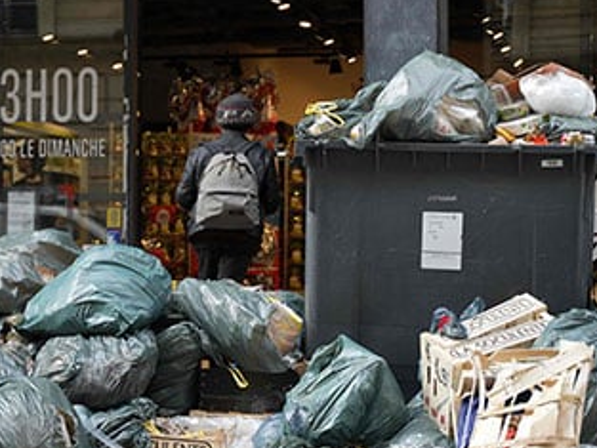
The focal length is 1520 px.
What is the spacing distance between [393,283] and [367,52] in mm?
2010

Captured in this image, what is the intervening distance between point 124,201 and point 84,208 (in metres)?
0.36

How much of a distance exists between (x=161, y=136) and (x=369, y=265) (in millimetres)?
5665

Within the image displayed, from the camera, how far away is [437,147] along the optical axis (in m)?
8.19

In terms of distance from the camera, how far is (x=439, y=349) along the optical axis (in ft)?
24.1

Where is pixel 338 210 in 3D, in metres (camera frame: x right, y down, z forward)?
(0.22, -0.07, 8.30)

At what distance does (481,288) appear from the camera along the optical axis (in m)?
8.20

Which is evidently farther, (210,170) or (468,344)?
(210,170)

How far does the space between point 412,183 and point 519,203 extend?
0.58m

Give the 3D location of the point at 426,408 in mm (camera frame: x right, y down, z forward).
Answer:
(636, 921, 7599)

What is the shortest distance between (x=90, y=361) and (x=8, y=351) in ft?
2.18

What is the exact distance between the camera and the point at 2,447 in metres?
7.00

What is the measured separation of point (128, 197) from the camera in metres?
12.0

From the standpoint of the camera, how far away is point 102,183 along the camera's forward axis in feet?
39.7

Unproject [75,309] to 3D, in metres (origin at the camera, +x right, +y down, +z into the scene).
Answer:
(-1.17, 0.45, 7.92)

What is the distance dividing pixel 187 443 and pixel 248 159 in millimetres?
2438

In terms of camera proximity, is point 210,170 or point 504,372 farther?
point 210,170

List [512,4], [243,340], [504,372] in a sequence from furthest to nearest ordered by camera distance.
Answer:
[512,4] > [243,340] > [504,372]

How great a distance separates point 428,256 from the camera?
8.23 metres

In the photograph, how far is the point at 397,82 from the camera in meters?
8.37

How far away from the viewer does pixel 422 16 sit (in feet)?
31.5

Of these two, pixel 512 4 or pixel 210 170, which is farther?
pixel 512 4

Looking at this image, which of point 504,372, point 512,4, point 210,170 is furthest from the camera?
point 512,4
